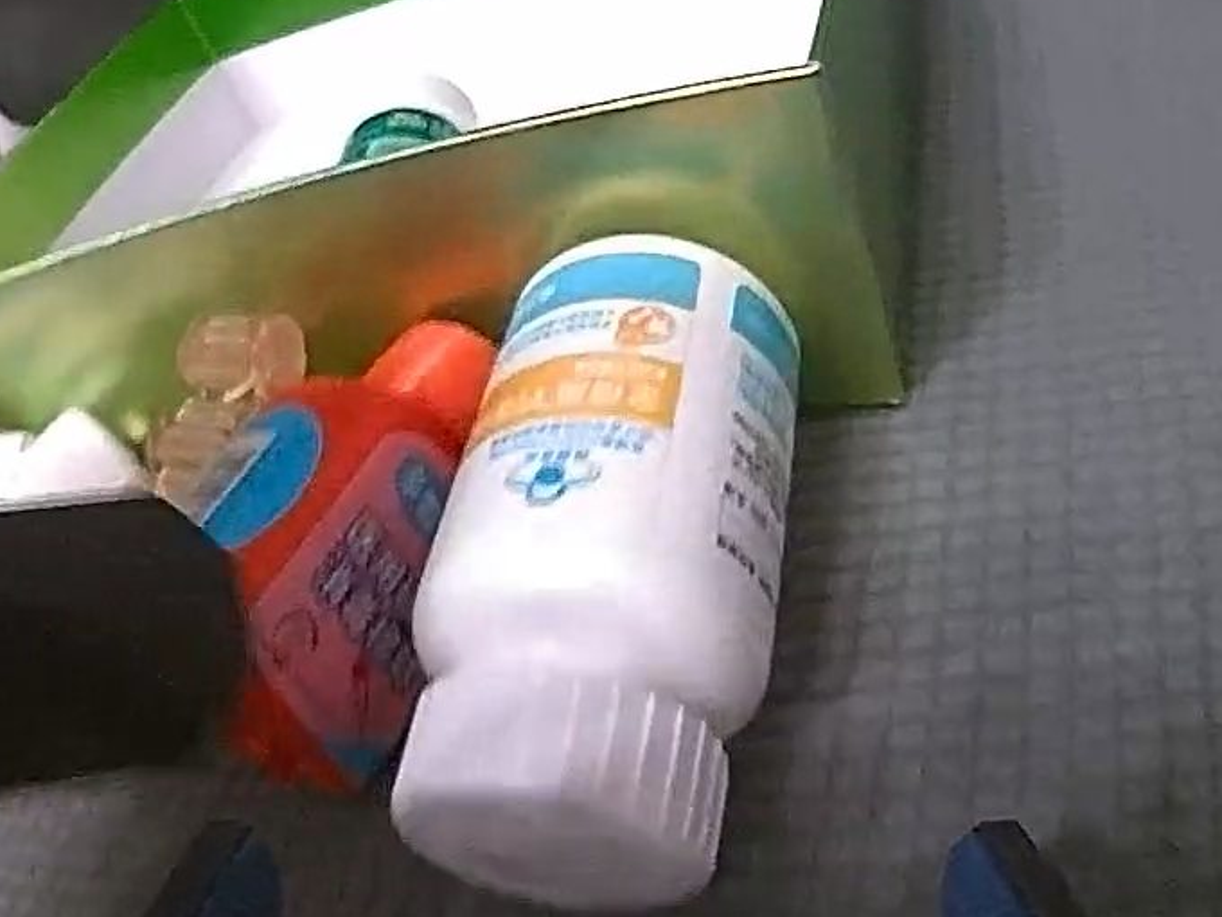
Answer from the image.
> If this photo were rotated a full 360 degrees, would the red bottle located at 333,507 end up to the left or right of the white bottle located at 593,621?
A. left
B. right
A.
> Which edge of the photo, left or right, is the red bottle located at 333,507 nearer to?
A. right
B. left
B.
